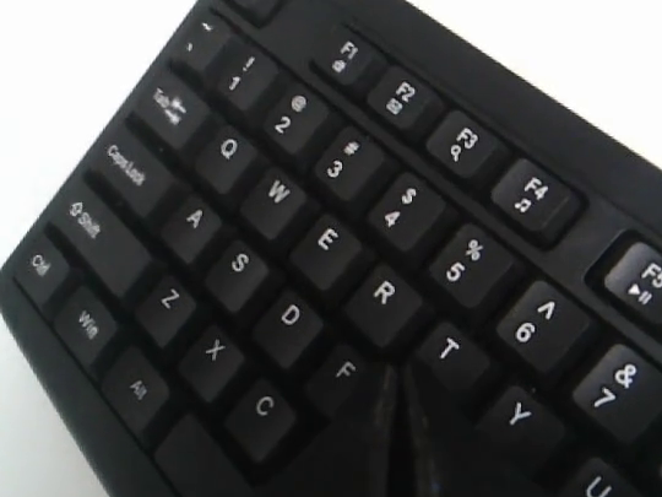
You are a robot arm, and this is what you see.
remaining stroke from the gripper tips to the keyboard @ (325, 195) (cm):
4
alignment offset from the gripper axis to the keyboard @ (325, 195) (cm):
2 left / 4 up
